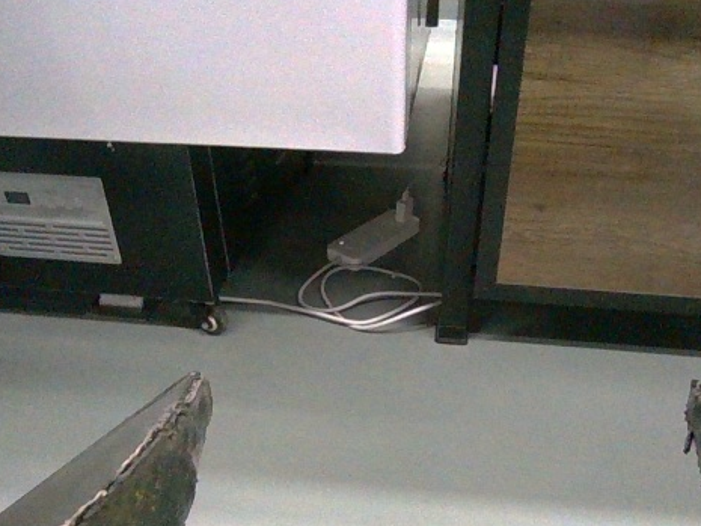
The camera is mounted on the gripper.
the surface at <474, 62> ↔ the surface at <315, 315> distance	49.4 cm
camera depth of the surface at <315, 315>	104.1 cm
lens-to-surface at <531, 44> distance	74.6 cm
the surface at <474, 62> observed depth	76.7 cm
depth excess of the surface at <213, 311> over the surface at <195, 446>	93.8 cm
distance camera to the surface at <71, 525>	6.7 cm
the surface at <213, 311> to the surface at <195, 446> straight line	96.2 cm
the surface at <439, 300> z distance from camera	106.2 cm
